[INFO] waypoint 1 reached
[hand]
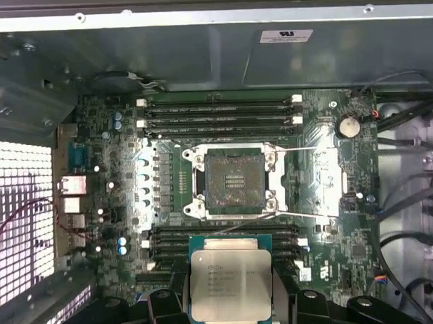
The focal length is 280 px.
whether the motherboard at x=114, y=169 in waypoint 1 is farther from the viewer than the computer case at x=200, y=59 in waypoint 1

yes

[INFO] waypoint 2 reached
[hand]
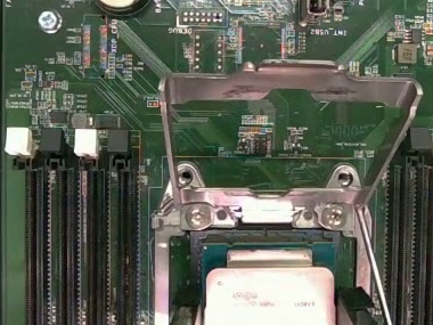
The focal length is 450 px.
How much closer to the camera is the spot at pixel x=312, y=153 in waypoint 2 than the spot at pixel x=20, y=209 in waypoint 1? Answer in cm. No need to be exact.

5 centimeters

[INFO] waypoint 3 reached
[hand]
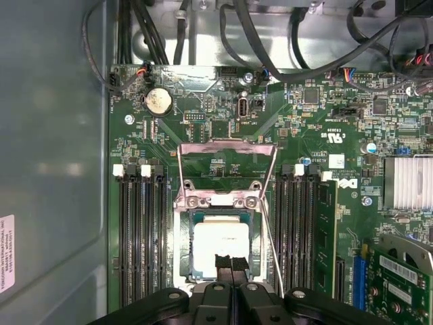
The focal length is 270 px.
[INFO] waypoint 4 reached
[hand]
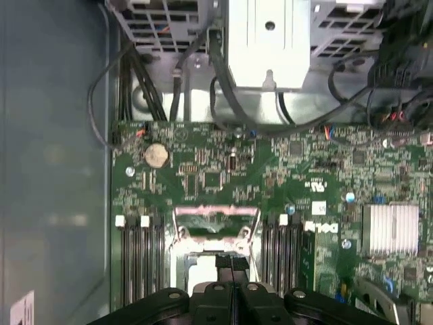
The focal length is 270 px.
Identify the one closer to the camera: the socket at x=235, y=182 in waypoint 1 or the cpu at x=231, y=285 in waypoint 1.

the cpu

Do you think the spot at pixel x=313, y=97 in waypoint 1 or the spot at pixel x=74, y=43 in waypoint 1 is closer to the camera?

the spot at pixel x=74, y=43 in waypoint 1

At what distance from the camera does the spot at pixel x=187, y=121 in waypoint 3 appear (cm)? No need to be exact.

22 centimeters

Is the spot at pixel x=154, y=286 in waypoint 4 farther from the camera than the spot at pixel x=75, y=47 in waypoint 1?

yes

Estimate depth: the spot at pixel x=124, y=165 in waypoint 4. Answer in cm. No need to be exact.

24 centimeters

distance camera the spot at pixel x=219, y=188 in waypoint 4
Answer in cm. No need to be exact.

24 centimeters

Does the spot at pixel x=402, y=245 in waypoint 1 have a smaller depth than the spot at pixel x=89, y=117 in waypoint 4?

no

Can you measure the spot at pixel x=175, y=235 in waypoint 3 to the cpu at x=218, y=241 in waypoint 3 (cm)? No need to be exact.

4 centimeters

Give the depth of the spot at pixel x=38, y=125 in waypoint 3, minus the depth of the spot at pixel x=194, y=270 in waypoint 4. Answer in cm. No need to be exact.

-10 centimeters

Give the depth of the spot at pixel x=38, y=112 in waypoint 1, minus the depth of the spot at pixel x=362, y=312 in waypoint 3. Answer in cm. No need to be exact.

11 centimeters

